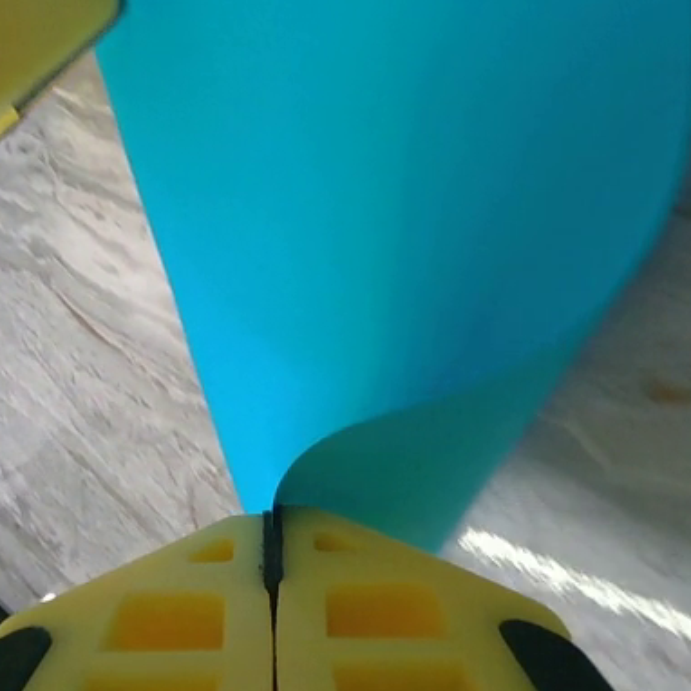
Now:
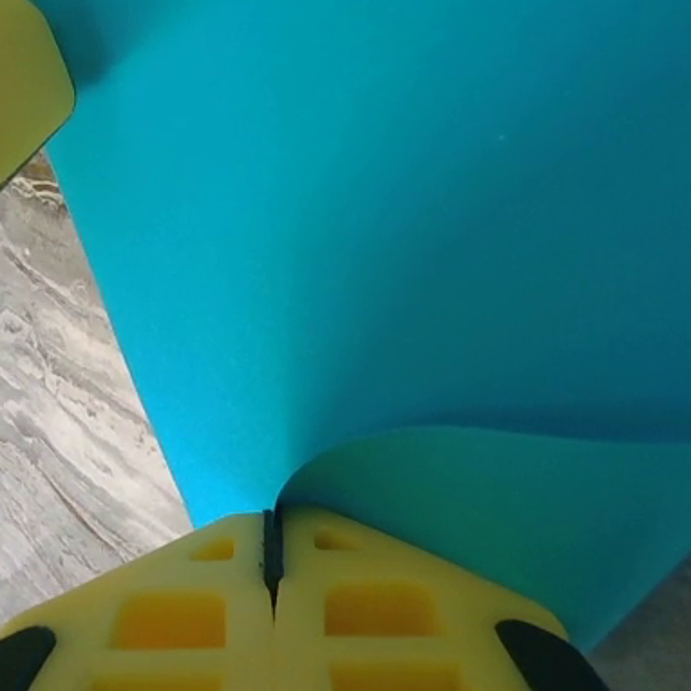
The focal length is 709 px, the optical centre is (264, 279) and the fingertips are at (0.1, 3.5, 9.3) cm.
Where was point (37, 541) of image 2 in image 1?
[51, 366]
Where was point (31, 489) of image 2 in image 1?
[44, 312]
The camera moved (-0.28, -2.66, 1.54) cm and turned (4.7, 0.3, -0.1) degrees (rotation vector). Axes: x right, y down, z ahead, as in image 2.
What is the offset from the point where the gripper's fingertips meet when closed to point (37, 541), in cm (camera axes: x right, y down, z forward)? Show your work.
Match in image 1: (51, 366)
Lens distortion: small
Corrected for the turn = (51, 366) rotated by (-4.7, -0.3, 0.1) degrees = (44, 426)
Parallax in y = 426 - 541 = -115 px
Pixels from centre = 426 - 279 = 147 px
Depth = (focal length * move down - pixels from centre * move ahead) / parallax = (709 * (-2.66) - 147 * 1.54) / (-115) = (-1885.94 - 226.38) / (-115) = -2112.32 / (-115) = 18.4 cm
Right of the camera = (x - centre x) * depth / focal length = (37 - 264) * 18.4 / 709 = -5.9 cm
Down from the camera = (y - centre y) * depth / focal length = (541 - 279) * 18.4 / 709 = 6.8 cm
Offset = (right, down, depth) - fingertips = (-5.9, 6.8, 18.4) - (0.1, 3.5, 9.3) = (-6.0, 3.3, 9.1) cm
Between the fingers? no
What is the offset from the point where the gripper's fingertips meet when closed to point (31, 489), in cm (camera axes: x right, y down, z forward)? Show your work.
Match in image 1: (44, 312)
Lens distortion: small
Corrected for the turn = (44, 312) rotated by (-4.7, -0.3, 0.1) degrees = (38, 370)
Parallax in y = 370 - 489 = -119 px
Pixels from centre = 370 - 279 = 91 px
Depth = (focal length * move down - pixels from centre * move ahead) / parallax = (709 * (-2.66) - 91 * 1.54) / (-119) = (-1885.94 - 140.14) / (-119) = -2026.08 / (-119) = 17.0 cm
Right of the camera = (x - centre x) * depth / focal length = (31 - 264) * 17.0 / 709 = -5.6 cm
Down from the camera = (y - centre y) * depth / focal length = (489 - 279) * 17.0 / 709 = 5.0 cm
Offset = (right, down, depth) - fingertips = (-5.6, 5.0, 17.0) - (0.1, 3.5, 9.3) = (-5.7, 1.5, 7.7) cm
Between the fingers? no
